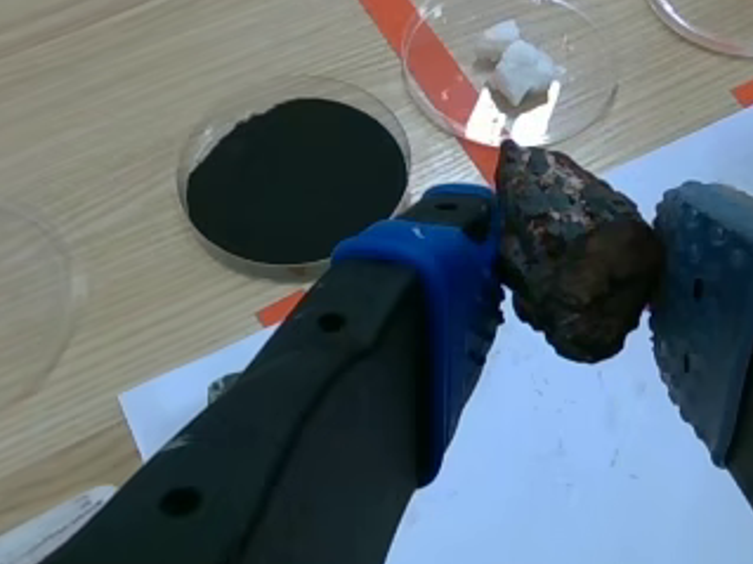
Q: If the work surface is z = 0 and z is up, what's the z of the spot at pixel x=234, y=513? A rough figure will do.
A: about 0.22 meters
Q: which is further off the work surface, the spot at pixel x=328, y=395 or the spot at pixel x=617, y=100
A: the spot at pixel x=328, y=395
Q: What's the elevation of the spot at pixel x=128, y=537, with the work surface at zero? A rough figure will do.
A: about 0.22 meters
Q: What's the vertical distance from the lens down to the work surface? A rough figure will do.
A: about 0.30 meters
